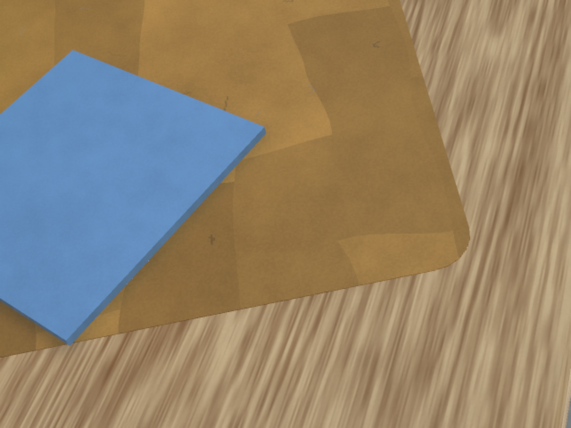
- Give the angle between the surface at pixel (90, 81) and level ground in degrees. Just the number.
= 0
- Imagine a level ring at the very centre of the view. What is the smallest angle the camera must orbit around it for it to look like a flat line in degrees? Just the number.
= 48
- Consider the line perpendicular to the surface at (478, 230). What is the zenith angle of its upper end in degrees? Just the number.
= 0
